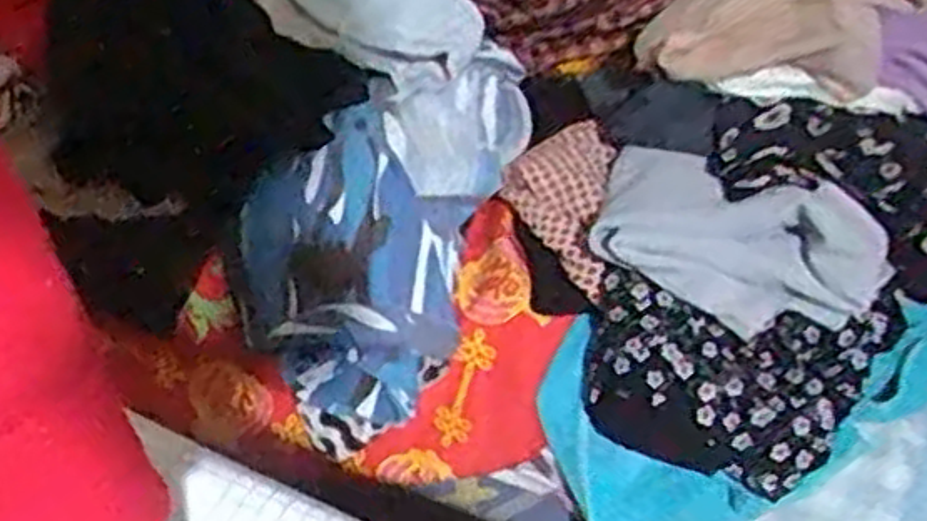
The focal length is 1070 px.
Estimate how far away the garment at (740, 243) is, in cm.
65.9
